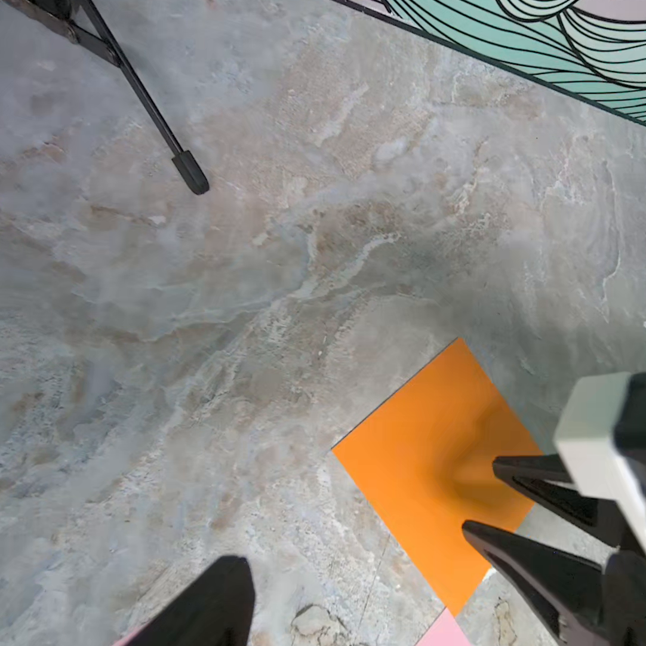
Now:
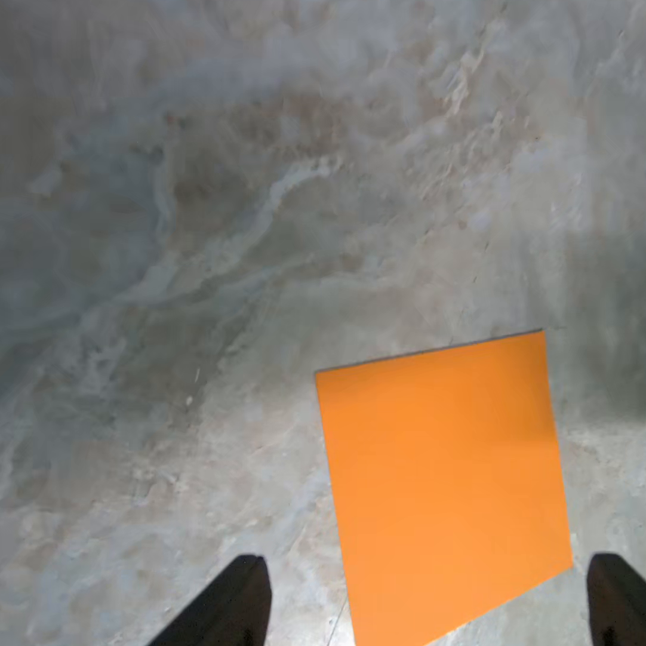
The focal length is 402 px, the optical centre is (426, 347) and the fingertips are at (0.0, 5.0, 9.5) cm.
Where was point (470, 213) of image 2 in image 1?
[473, 266]
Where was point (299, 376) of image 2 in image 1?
[378, 347]
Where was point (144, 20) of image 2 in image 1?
[306, 169]
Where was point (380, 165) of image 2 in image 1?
[420, 238]
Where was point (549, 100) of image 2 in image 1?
[517, 207]
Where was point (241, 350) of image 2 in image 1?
[347, 329]
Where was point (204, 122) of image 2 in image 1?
[332, 214]
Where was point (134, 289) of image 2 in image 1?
[296, 292]
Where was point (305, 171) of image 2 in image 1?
[381, 240]
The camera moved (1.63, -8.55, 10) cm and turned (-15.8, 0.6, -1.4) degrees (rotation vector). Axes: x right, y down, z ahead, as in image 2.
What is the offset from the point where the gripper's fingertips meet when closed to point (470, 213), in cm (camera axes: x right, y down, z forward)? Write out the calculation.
Match in image 1: (473, 266)
Lens distortion: small
Corrected for the turn = (473, 266) rotated by (15.8, -0.6, 1.4) degrees = (477, 142)
Shift in y = 142 - 213 = -71 px
Pixels from centre = 142 - 347 = -205 px
Depth = (focal length * move down - pixels from centre * move ahead) / shift = (402 * (-8.55) - (-205) * 10) / (-71) = (-3437.1 - (-2050)) / (-71) = -1387.1 / (-71) = 19.5 cm
Right of the camera: about 2.1 cm
Down from the camera: about -6.1 cm
From the fingertips = (right, down, depth) - fingertips = (2.1, -6.1, 19.5) - (0.0, 5.0, 9.5) = (2.1, -11.1, 10.0) cm
Would the fingertips close on that exact spot? no
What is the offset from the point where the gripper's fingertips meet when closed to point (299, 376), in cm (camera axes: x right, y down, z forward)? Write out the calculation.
Match in image 1: (378, 347)
Lens distortion: small
Corrected for the turn = (378, 347) rotated by (15.8, -0.6, 1.4) degrees = (373, 232)
Shift in y = 232 - 376 = -144 px
Pixels from centre = 232 - 347 = -115 px
Depth = (focal length * move down - pixels from centre * move ahead) / shift = (402 * (-8.55) - (-115) * 10) / (-144) = (-3437.1 - (-1150)) / (-144) = -2287.1 / (-144) = 15.9 cm
Right of the camera = (x - centre x) * depth / focal length = (299 - 426) * 15.9 / 402 = -5.0 cm
Down from the camera = (y - centre y) * depth / focal length = (376 - 347) * 15.9 / 402 = 1.1 cm
From the fingertips = (right, down, depth) - fingertips = (-5.0, 1.1, 15.9) - (0.0, 5.0, 9.5) = (-5.0, -3.9, 6.4) cm
Would the fingertips close on that exact spot? no
